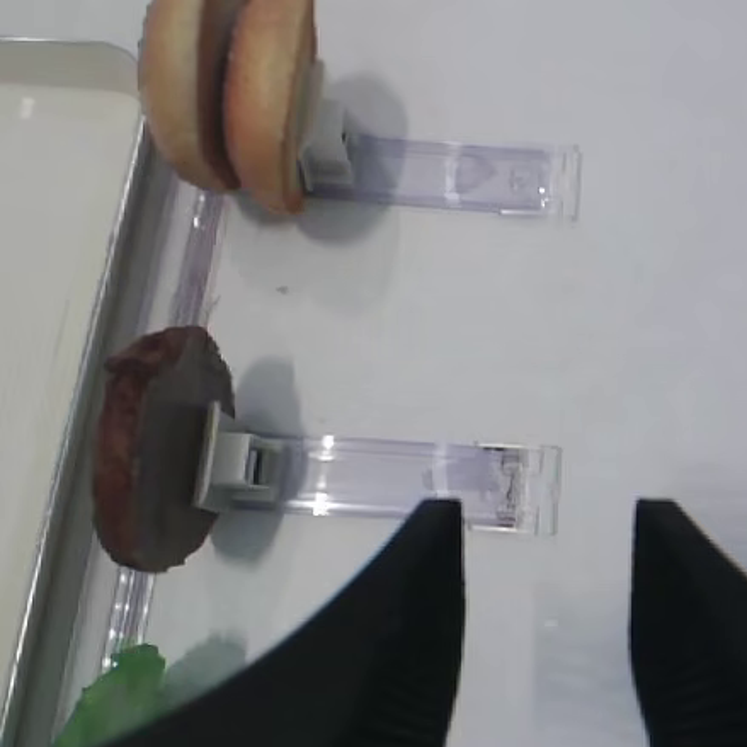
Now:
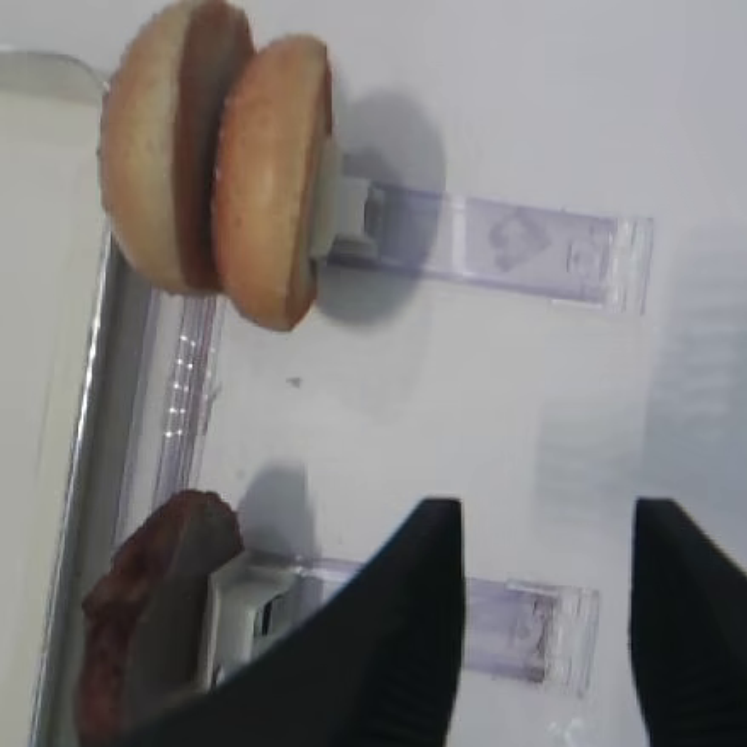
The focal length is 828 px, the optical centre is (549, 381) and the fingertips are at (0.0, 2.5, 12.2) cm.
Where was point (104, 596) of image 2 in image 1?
[125, 356]
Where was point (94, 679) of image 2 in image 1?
[113, 415]
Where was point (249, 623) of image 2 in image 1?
[242, 456]
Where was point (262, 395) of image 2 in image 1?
[255, 302]
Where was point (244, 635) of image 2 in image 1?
[237, 465]
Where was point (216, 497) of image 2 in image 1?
[215, 346]
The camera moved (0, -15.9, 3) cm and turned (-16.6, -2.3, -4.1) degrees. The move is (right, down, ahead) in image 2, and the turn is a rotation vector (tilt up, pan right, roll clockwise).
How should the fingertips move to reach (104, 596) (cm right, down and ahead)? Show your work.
Match in image 1: (125, 356)
Lens distortion: small
With the camera's turn undone = (125, 356) rotated by (16.6, 2.3, 4.1) degrees = (155, 79)
Shift in y = 79 - 596 = -517 px
Pixels from centre = 79 - 381 = -302 px
Depth = (focal length * move down - pixels from centre * move ahead) / shift = (828 * (-15.9) - (-302) * 3) / (-517) = (-13165.2 - (-906)) / (-517) = -12259.2 / (-517) = 23.7 cm
Right of the camera ~ -12.5 cm
Down from the camera ~ 6.1 cm
Offset = (right, down, depth) - fingertips = (-12.5, 6.1, 23.7) - (0.0, 2.5, 12.2) = (-12.5, 3.6, 11.5) cm
Would closing now pinch that exact spot? no
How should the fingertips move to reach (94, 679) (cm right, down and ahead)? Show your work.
Match in image 1: (113, 415)
Lens distortion: small
With the camera's turn undone = (113, 415) rotated by (16.6, 2.3, 4.1) degrees = (147, 141)
Shift in y = 141 - 679 = -538 px
Pixels from centre = 141 - 381 = -240 px
Depth = (focal length * move down - pixels from centre * move ahead) / shift = (828 * (-15.9) - (-240) * 3) / (-538) = (-13165.2 - (-720)) / (-538) = -12445.2 / (-538) = 23.1 cm
Right of the camera ~ -12.5 cm
Down from the camera ~ 8.3 cm
Offset = (right, down, depth) - fingertips = (-12.5, 8.3, 23.1) - (0.0, 2.5, 12.2) = (-12.5, 5.8, 10.9) cm
Would closing now pinch that exact spot? no
